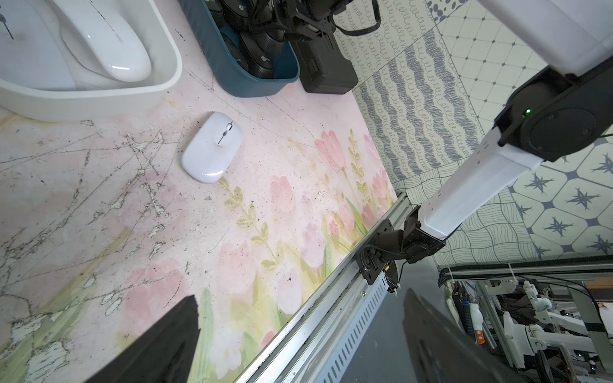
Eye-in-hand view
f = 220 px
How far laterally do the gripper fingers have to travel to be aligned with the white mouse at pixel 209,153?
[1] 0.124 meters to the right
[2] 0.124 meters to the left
2
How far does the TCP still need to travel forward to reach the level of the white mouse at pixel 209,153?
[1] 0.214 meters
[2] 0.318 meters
1
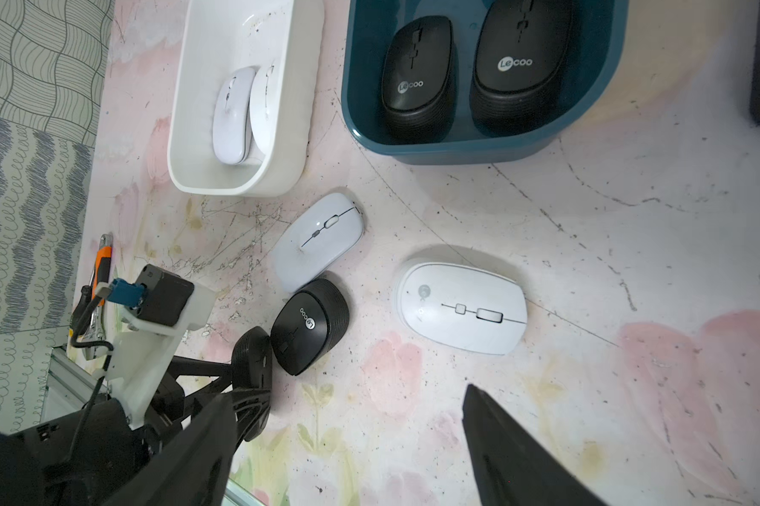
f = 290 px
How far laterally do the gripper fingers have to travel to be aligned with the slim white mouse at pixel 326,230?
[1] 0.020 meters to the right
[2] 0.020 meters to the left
2
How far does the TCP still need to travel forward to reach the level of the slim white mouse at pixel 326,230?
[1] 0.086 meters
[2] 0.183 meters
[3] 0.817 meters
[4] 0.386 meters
2
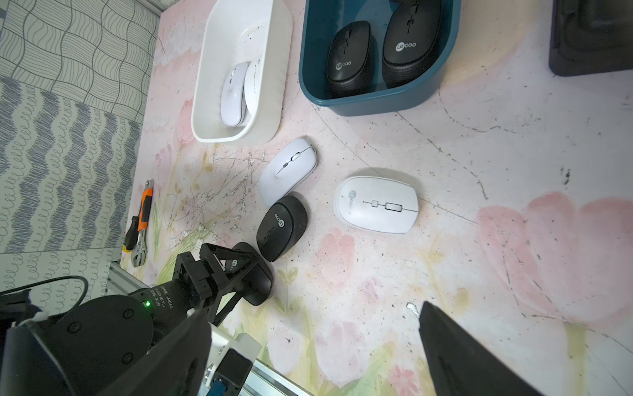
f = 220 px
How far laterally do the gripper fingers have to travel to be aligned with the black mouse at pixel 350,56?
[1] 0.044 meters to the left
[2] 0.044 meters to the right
2
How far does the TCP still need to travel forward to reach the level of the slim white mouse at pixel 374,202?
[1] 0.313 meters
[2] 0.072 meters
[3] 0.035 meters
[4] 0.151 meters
4
